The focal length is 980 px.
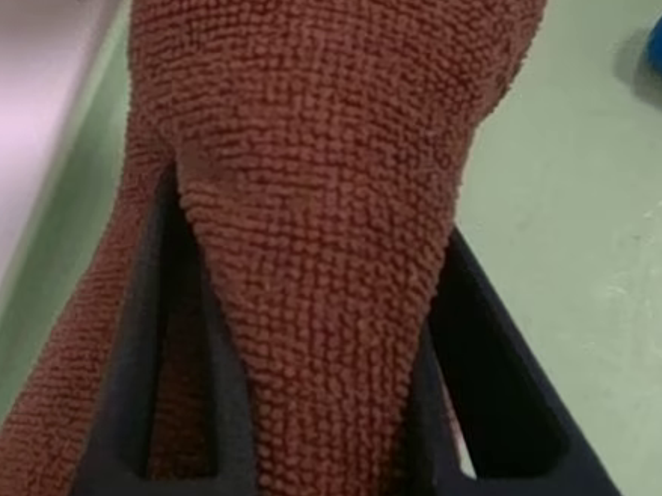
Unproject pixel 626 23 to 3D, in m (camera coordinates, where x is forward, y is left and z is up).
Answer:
(0.218, -0.063, 0.049)

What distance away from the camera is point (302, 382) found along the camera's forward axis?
0.310 ft

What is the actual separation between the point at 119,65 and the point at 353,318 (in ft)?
0.430

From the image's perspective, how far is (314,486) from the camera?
0.092 metres

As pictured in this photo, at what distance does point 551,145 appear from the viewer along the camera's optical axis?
0.212 metres

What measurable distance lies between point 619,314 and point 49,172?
121mm

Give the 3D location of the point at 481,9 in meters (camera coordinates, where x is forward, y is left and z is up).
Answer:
(0.115, -0.017, 0.028)

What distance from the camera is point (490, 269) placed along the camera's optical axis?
206mm

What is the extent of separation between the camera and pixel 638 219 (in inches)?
8.23

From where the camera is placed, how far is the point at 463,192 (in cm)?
20.9

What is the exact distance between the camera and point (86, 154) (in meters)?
0.206

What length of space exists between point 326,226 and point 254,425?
0.070 feet

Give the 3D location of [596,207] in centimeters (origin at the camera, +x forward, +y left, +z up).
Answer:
(20.9, -5.4, 0.9)

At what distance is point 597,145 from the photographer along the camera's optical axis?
0.212 metres

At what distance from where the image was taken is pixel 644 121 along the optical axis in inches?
8.41
